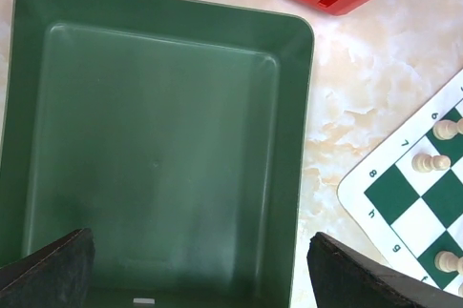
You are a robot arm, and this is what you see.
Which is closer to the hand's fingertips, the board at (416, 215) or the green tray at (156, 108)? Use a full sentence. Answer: Of the board and the green tray, the fingers are closer to the green tray.
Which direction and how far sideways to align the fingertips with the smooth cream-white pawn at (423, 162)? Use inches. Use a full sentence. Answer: Measured left/right from the fingertips, the smooth cream-white pawn at (423, 162) sits 7.2 inches right.
